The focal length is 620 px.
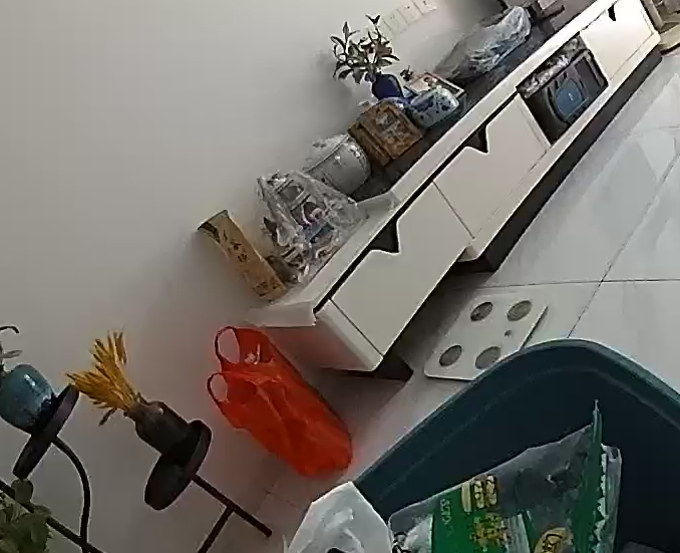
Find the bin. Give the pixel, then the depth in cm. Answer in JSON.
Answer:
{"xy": [666, 405], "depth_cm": 20.8}

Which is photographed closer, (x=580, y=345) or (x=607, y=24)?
(x=580, y=345)

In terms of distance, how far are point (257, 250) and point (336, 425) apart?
0.564 meters

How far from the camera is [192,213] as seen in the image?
5.777 feet

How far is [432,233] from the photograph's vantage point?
1.722 m

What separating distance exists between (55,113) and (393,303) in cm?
112.7

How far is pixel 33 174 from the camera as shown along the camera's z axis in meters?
1.553

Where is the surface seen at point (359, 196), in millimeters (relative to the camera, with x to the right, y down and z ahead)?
(49, -234, 1806)

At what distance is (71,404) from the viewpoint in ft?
4.201

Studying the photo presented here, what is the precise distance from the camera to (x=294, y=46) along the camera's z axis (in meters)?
1.938

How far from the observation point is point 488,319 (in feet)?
5.294

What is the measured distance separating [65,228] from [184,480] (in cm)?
75.3

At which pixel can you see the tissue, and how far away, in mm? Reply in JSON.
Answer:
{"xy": [350, 531], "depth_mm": 191}

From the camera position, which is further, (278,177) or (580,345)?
(278,177)

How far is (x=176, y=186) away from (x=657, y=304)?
4.317 ft

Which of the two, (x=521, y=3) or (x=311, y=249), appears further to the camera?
(x=521, y=3)

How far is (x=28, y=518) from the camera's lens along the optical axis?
1.226 meters

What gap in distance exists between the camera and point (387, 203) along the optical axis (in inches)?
66.46

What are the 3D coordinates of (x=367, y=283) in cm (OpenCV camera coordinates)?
(7.2, 1.9, 162.1)
